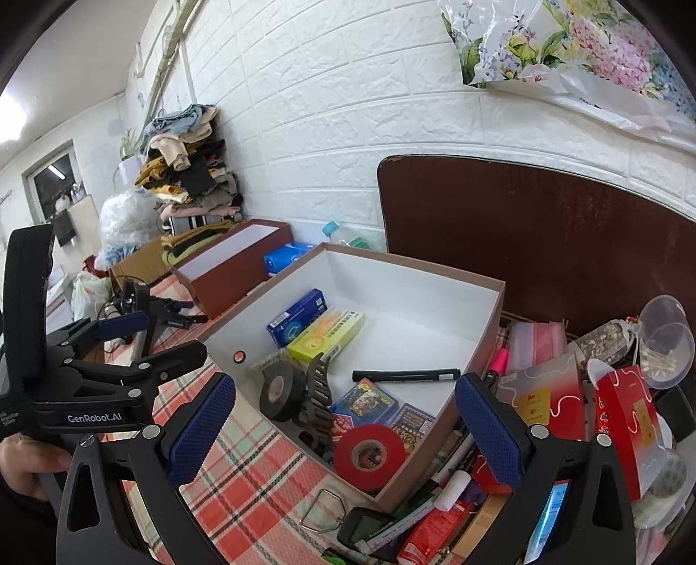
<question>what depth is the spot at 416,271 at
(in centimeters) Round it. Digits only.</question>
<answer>35</answer>
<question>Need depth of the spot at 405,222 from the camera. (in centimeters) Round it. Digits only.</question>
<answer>41</answer>
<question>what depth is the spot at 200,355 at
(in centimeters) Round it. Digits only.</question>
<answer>15</answer>
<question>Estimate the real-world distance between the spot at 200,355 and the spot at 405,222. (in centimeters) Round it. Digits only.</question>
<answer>36</answer>
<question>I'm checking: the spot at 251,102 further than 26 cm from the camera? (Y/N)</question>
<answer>Y</answer>
